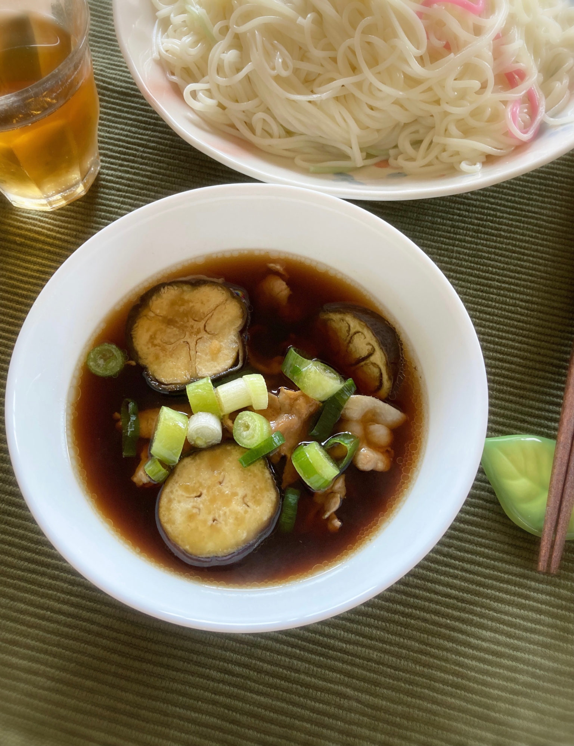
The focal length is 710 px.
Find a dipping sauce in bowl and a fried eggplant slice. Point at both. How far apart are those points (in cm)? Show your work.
Dipping sauce in bowl: at (260, 359), depth ≈ 26.0 cm
Fried eggplant slice: at (217, 505), depth ≈ 23.4 cm
Difference across the image ≈ 5.1 cm
Depth difference = 26.0 - 23.4 = 2.6 cm
Distance = √(difference across the image² + depth difference²) = √(5.1² + 2.6²) = 5.7 cm
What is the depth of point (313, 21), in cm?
29.5
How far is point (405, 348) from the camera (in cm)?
24.9
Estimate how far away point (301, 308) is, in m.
0.27
